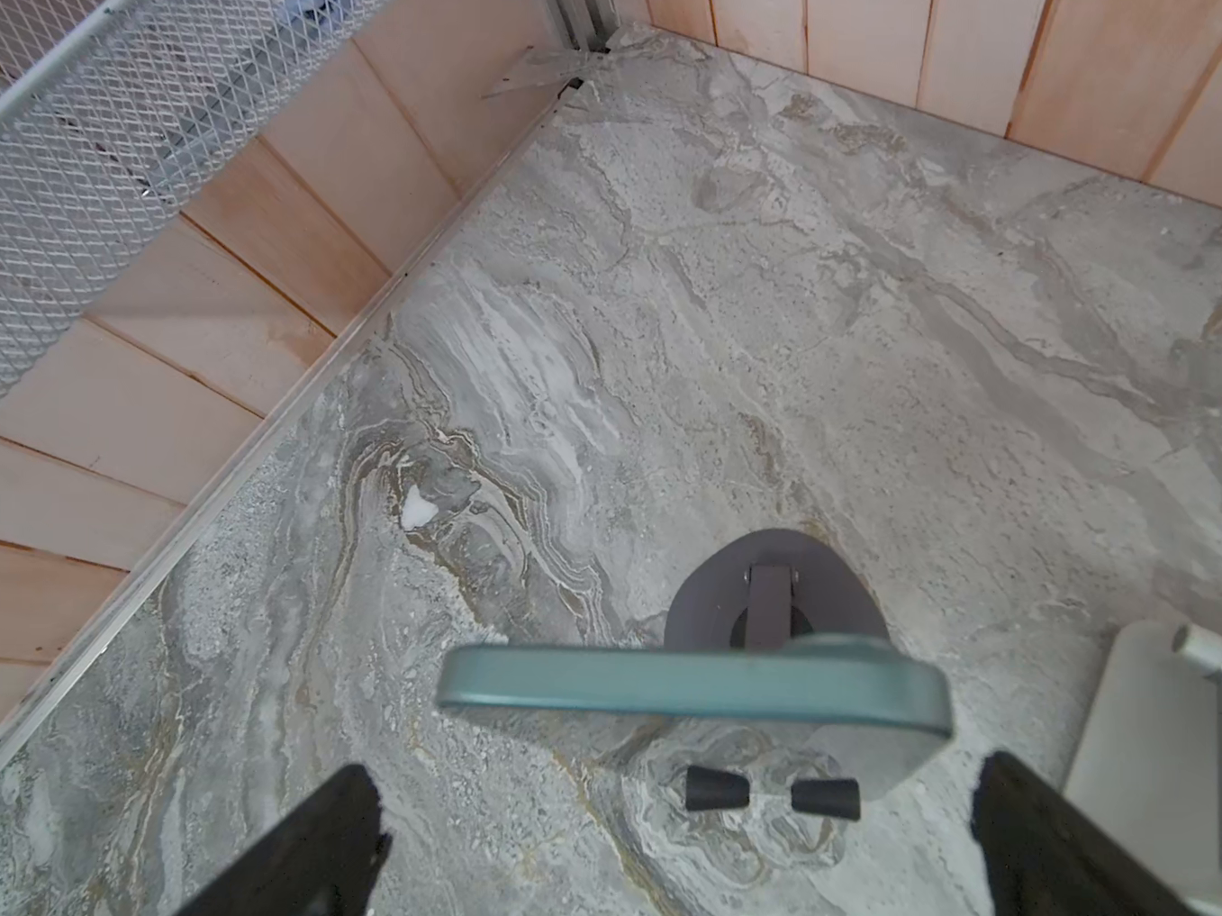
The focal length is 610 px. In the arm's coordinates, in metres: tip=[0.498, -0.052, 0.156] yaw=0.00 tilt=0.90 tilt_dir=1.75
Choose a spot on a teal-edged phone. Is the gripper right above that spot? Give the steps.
Teal-edged phone: pixel (694, 684)
Where the gripper would land: (753, 760)
Gap right in the image ≈ 0.008 m, ignoring height (the point only appears left of the landing spot because of the viewpoint)
Gap up in the image ≈ 0.014 m
Image right, in the arm's axes = (cos(yaw), sin(yaw)) = (cos(0.00), sin(0.00)) = (1.000, 0.000)
Image up, in the arm's axes = (-sin(yaw), cos(yaw)) = (0.000, 1.000)
Move = gap right × image right + gap up × image up = 0.008 × (1.000, 0.000) + 0.014 × (0.000, 1.000) = (0.008, 0.014) m
Goal = tip + move = (0.498, -0.052) + (0.008, 0.014) = (0.506, -0.038) m
Length of the move = √(0.008² + 0.014²) = 0.016 m
Lined up (within 0.02 m)? 0.016 < 0.02, so yes
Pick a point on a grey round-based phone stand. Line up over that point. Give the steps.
Grey round-based phone stand: pixel (762, 580)
Where the gripper would land: (753, 760)
Gap right in the image ≈ 0.008 m
Gap up in the image ≈ 0.058 m
Image right, in the arm's axes = (cos(yaw), sin(yaw)) = (cos(0.00), sin(0.00)) = (1.000, 0.000)
Image up, in the arm's axes = (-sin(yaw), cos(yaw)) = (0.000, 1.000)
Move = gap right × image right + gap up × image up = 0.008 × (1.000, 0.000) + 0.058 × (0.000, 1.000) = (0.008, 0.058) m
Goal = tip + move = (0.498, -0.052) + (0.008, 0.058) = (0.506, 0.006) m
Length of the move = √(0.008² + 0.058²) = 0.059 m
Lined up before moving (within 0.02 m)? 0.059 ≥ 0.02, so no
